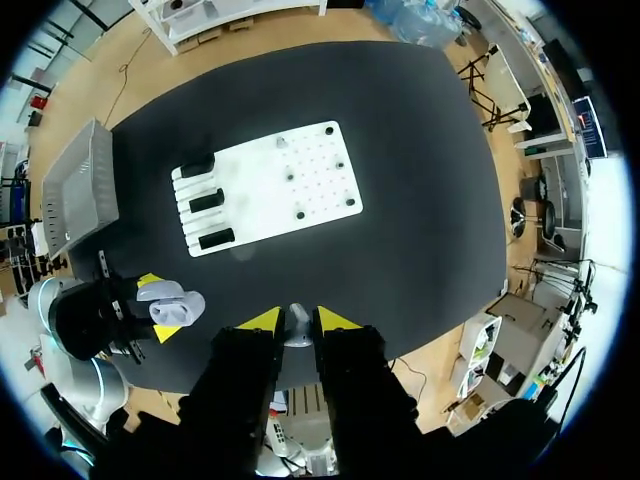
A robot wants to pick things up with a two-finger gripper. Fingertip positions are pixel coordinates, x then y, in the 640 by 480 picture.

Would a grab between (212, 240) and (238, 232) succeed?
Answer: No

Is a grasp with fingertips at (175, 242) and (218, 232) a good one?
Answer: No

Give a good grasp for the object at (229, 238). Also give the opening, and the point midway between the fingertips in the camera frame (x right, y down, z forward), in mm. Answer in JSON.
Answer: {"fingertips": [[218, 224], [225, 249]], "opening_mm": 42, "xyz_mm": [-136, 6, 318]}

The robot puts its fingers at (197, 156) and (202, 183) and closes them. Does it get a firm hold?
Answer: Yes

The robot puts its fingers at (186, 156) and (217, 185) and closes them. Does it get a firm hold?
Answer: Yes

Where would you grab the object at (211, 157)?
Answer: [[200, 155], [205, 181]]

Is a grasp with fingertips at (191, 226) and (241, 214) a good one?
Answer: No

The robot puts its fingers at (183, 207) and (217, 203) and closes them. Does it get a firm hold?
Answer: No

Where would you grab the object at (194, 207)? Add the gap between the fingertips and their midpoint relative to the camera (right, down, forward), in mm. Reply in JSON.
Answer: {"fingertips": [[208, 188], [214, 214]], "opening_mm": 42, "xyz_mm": [-150, -50, 306]}

